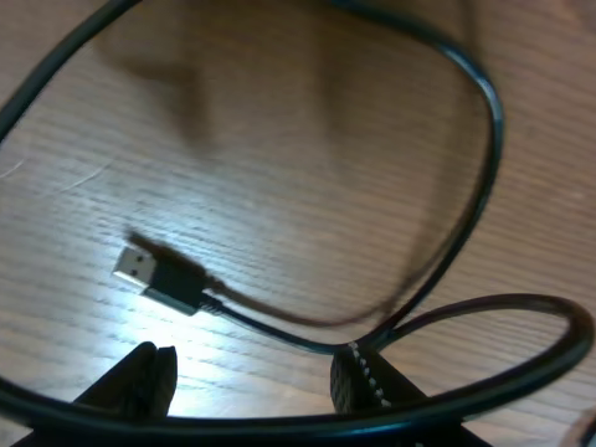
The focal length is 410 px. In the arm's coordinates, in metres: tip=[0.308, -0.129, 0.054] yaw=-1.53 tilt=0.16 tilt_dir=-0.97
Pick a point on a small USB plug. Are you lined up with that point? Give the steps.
Small USB plug: at (170, 278)
Spot straight below the gripper: (230, 251)
Gap right in the picture ≈ -0.022 m
Gap up in the picture ≈ -0.007 m
Picture right, in the arm's axes = (cos(yaw), sin(yaw)) = (cos(-1.53), sin(-1.53)) = (0.041, -0.999)
Picture up, in the arm's axes = (-sin(yaw), cos(yaw)) = (0.999, 0.041)
Move = gap right × picture right + gap up × picture up = -0.022 × (0.041, -0.999) + (-0.007) × (0.999, 0.041) = (-0.008, 0.022) m
Target = tip + move = (0.308, -0.129) + (-0.008, 0.022) = (0.300, -0.107) m
Distance to move = √((-0.008)² + 0.022²) = 0.023 m
Lined up (within 0.02 m)? 0.023 ≥ 0.02, so no
